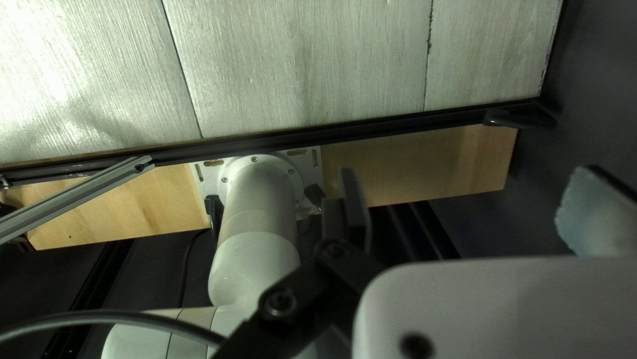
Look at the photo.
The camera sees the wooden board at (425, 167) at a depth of 54.0cm.
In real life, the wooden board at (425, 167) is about 28.6cm long.
